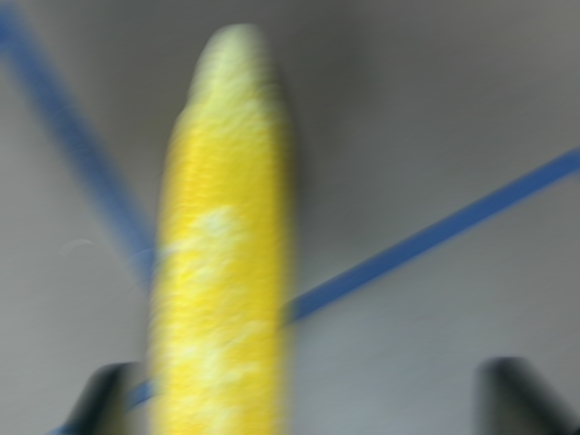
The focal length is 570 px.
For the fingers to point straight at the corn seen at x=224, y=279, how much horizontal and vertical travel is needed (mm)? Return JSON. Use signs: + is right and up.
{"right_mm": -25, "up_mm": 10}
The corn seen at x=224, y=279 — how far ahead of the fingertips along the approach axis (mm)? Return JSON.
{"result_mm": 55}
